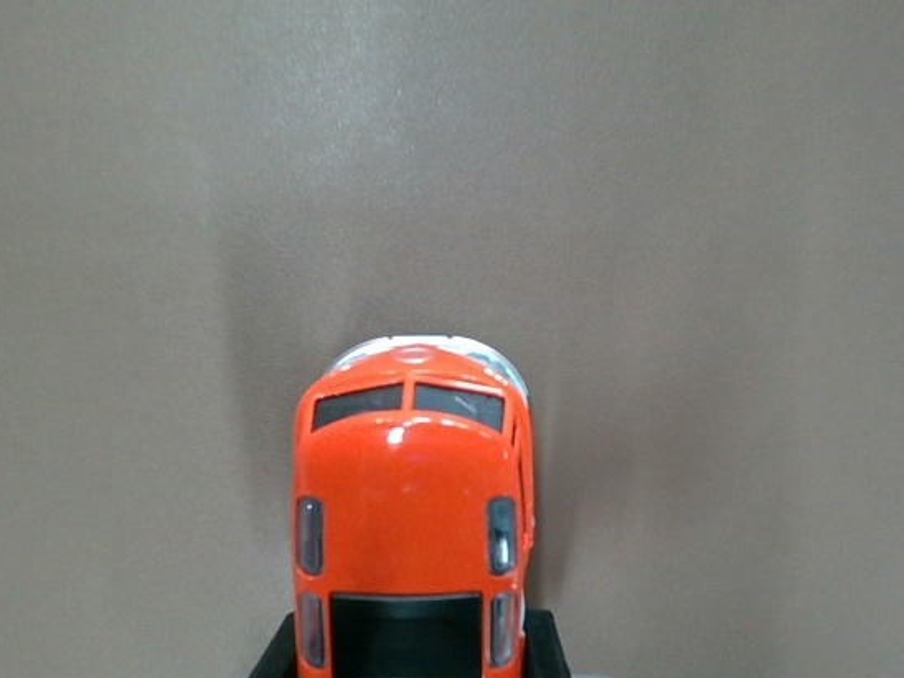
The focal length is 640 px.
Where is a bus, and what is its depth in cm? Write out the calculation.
Position in the image: (413, 433)
Edges: (294, 564), (525, 564)
Span in the image = 525 - 294 = 231 px
Physical span ≈ 4.3 cm
Depth = focal length * physical span / span in the image = 640 * 4.3 / 231 = 11.9 cm
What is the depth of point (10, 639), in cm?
16.6
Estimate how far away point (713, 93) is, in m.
0.149
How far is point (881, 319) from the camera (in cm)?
15.7
